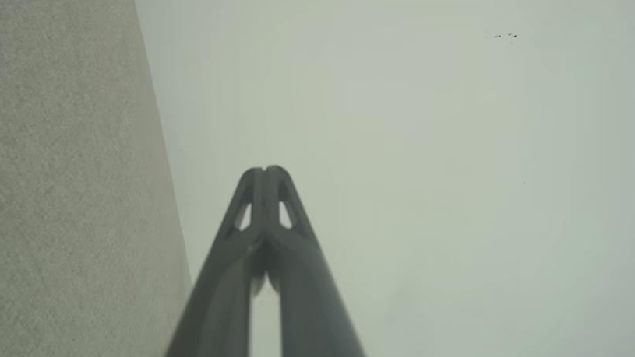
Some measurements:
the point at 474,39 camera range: 62.4 centimetres
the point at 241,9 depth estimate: 56.1 centimetres
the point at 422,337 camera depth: 99.0 centimetres
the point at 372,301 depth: 100.5 centimetres
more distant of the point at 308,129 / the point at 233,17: the point at 308,129
